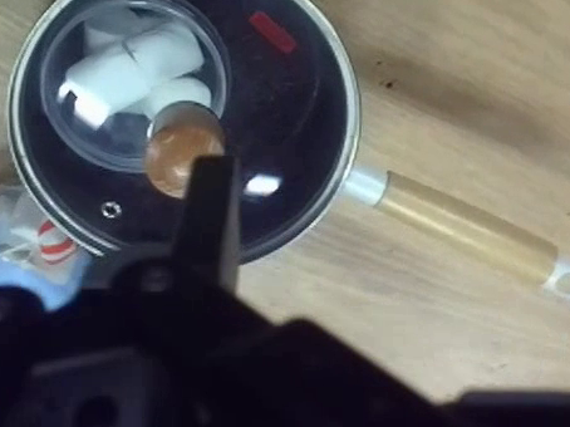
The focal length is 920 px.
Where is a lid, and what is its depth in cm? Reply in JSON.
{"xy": [191, 29], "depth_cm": 44.0}
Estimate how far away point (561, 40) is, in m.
0.54
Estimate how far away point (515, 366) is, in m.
0.61
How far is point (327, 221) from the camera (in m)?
0.57
